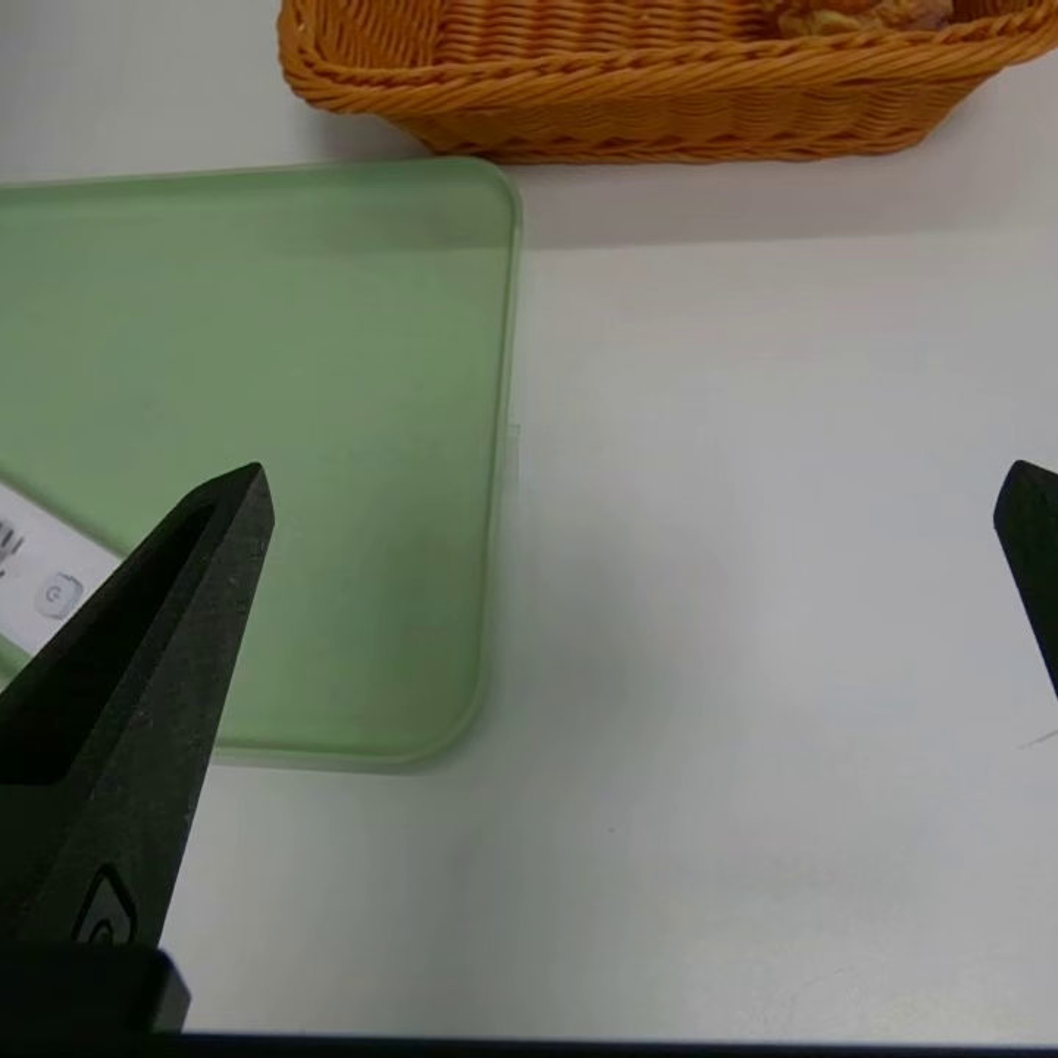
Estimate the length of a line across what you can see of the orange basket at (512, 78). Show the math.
Physical size ~ 25.6 cm
Edge pixels: (288, 81), (982, 81)
Apparent size = 982 - 288 = 694 px
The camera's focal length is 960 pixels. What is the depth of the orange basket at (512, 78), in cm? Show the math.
Distance = focal length * physical size / apparent size = 960 * 25.6 / 694 = 35.4 cm
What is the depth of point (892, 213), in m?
0.40
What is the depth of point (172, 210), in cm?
46.0
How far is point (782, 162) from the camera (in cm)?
41.7
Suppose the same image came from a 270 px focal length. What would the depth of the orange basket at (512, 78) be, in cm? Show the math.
Distance = focal length * physical size / apparent size = 270 * 25.6 / 694 = 10.0 cm
